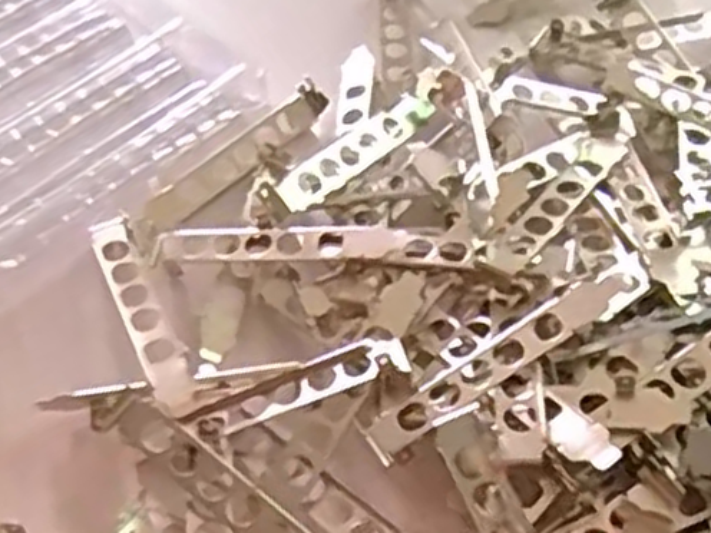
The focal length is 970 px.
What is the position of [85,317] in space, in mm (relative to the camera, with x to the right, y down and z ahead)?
(-126, 24, 449)

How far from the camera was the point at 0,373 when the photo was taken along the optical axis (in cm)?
42.7

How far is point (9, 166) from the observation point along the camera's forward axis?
19.43 inches

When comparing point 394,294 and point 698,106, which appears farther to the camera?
point 698,106

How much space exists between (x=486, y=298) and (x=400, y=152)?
9.7cm

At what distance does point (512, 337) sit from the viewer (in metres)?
0.401

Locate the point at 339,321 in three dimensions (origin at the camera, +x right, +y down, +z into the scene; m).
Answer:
(-0.007, 0.025, 0.438)

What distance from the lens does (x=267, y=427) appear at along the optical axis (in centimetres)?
39.9

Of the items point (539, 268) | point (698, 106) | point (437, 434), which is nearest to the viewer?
point (437, 434)

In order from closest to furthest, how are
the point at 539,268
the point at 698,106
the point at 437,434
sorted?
the point at 437,434, the point at 539,268, the point at 698,106

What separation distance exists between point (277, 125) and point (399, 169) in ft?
0.237

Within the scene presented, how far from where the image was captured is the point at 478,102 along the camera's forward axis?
0.481 metres

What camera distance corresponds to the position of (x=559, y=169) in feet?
1.549

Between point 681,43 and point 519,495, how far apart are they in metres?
0.302

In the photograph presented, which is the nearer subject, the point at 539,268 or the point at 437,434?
the point at 437,434

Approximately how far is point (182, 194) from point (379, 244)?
11.1 cm

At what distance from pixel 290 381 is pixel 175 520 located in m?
0.072

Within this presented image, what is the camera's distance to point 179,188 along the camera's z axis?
482 mm

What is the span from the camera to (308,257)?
0.439 metres

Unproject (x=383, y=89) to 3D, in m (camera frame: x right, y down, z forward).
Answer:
(0.015, -0.095, 0.522)

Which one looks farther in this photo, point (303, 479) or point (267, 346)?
point (267, 346)

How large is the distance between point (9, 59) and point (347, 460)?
0.311m

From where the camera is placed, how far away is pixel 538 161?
18.68 inches
